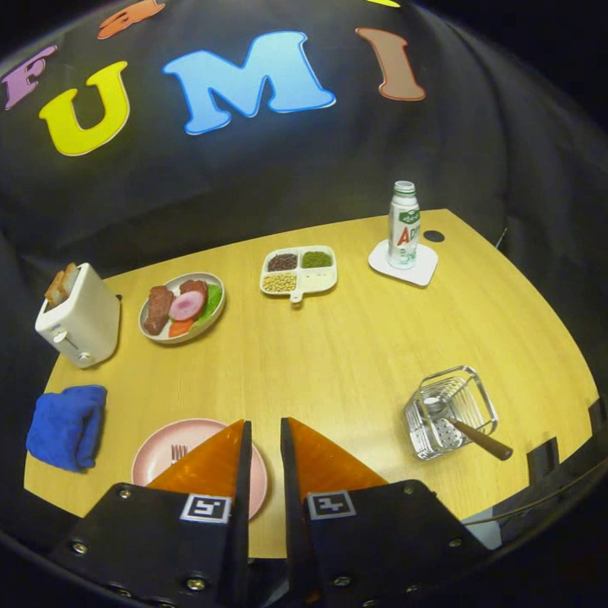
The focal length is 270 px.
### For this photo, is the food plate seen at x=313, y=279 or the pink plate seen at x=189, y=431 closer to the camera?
The pink plate

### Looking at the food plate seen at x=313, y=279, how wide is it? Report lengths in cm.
16.2 cm

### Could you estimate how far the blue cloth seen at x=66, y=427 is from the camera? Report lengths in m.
0.300 m

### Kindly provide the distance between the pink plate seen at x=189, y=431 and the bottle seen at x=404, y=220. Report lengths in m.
0.543 m

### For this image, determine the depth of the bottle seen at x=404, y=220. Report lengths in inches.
17.2 in

